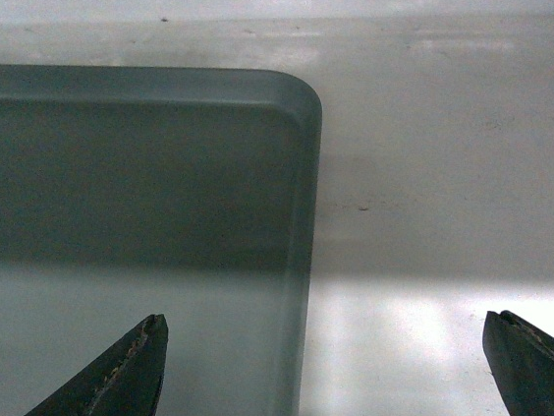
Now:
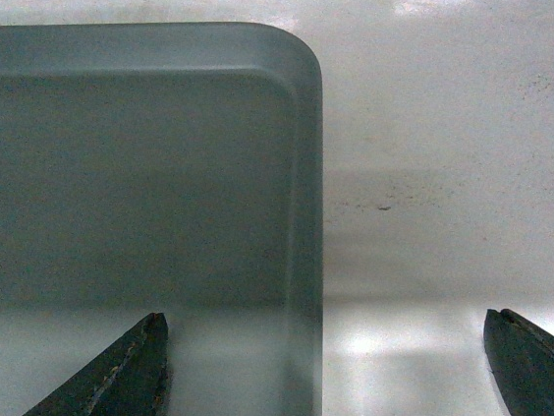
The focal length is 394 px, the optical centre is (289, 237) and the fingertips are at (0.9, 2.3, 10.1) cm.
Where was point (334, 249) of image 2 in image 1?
[322, 238]
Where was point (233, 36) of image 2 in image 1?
[257, 80]
